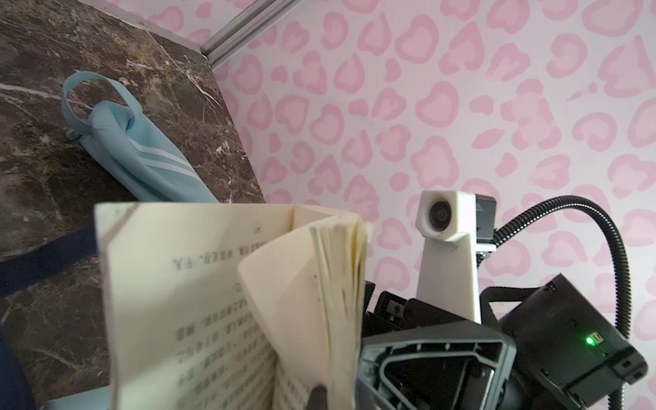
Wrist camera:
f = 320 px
When the spot at 169,309 and the pouch at pixel 140,154 are compared by distance to the camera, the closer is the spot at 169,309.
The picture puts the spot at 493,67 at a depth of 530 millimeters.
The camera's distance to the spot at 102,218 comes out to 83 millimeters.
From where the picture was taken, the spot at 31,279 is about 266 millimeters away.
Taking depth into account, the spot at 493,67 and the pouch at pixel 140,154 are 528 millimeters apart.
From where the picture was taken, the spot at 524,406 is about 228 millimeters away.
